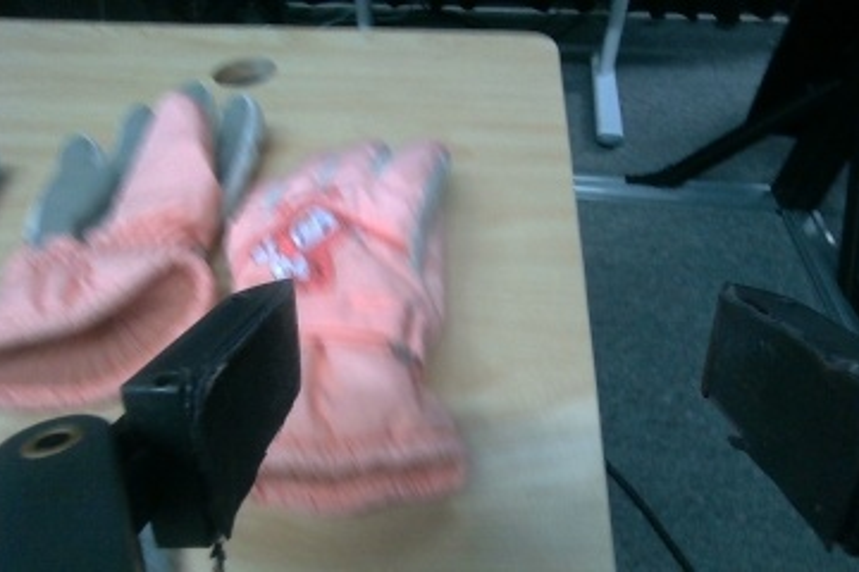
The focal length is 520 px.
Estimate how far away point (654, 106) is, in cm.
148.3
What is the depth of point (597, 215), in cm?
118.2
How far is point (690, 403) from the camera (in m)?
0.867
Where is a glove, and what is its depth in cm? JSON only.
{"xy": [108, 282], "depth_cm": 19.8}
